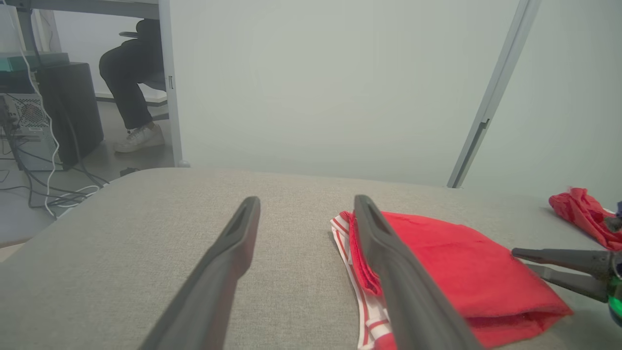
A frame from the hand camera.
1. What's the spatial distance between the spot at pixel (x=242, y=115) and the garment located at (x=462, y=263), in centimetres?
Roughly 73.7 centimeters.
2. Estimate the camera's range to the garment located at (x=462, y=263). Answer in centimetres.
Roughly 25.7 centimeters.
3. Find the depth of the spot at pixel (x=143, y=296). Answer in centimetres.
Roughly 22.0 centimeters.
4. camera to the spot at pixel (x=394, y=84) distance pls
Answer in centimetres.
Roughly 76.4 centimeters.
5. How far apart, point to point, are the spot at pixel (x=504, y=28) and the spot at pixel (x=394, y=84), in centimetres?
Roughly 37.1 centimeters.
